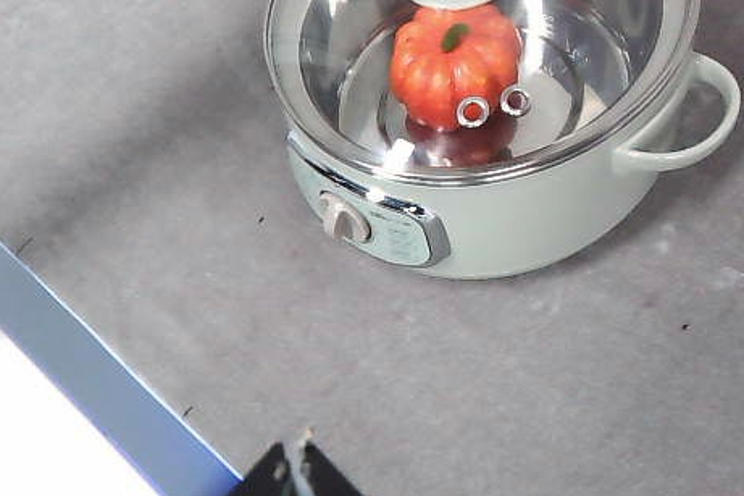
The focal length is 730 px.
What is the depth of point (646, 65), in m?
0.382
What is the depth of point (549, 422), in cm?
44.9
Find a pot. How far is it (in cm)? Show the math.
Position in the image: (523, 202)
Edges: (283, 108), (741, 108)
Span in the image = 741 - 283 = 458 px
Actual span ≈ 24.1 cm
Depth = focal length * actual span / span in the image = 730 * 24.1 / 458 = 38.4 cm
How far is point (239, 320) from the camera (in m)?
0.534
